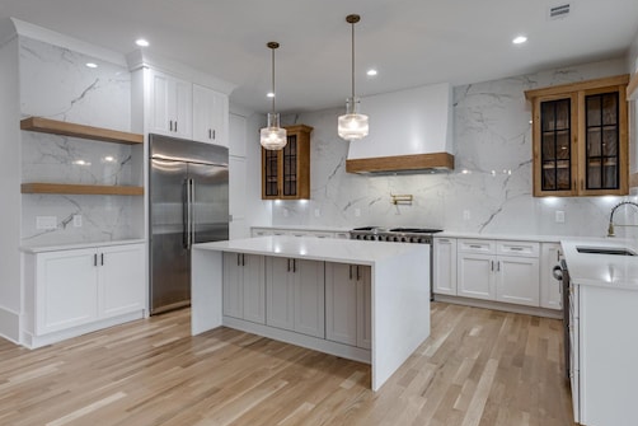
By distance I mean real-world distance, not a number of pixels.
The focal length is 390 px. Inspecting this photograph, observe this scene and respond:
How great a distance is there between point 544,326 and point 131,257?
13.9 ft

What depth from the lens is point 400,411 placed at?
2.36 m

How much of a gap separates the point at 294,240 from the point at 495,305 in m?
2.50

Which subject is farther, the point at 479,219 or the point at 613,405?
the point at 479,219

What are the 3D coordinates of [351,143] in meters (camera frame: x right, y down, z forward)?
(0.47, -1.03, 5.74)

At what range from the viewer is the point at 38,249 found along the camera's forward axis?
3.25 m

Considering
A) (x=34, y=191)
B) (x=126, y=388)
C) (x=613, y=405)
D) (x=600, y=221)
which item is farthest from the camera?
(x=600, y=221)

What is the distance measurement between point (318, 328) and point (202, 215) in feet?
7.45

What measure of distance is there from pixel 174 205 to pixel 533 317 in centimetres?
414

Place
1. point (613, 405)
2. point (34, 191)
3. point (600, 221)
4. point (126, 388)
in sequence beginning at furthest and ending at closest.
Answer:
point (600, 221) → point (34, 191) → point (126, 388) → point (613, 405)

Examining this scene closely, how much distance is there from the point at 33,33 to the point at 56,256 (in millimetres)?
2002

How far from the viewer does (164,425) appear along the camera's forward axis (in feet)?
7.15

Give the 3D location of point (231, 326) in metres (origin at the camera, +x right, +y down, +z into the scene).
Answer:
(-0.86, 1.10, 3.84)

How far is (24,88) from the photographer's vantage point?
3.40 m

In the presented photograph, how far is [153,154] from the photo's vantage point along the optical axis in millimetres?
4188

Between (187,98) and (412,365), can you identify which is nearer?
(412,365)

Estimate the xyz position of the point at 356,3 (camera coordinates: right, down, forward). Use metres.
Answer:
(0.29, -1.64, 3.02)

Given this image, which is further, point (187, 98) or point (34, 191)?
point (187, 98)

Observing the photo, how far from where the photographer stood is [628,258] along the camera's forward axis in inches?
106

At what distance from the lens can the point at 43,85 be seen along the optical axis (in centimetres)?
353

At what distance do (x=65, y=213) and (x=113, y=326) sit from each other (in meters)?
1.22

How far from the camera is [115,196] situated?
419 centimetres

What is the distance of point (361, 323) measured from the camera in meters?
3.07
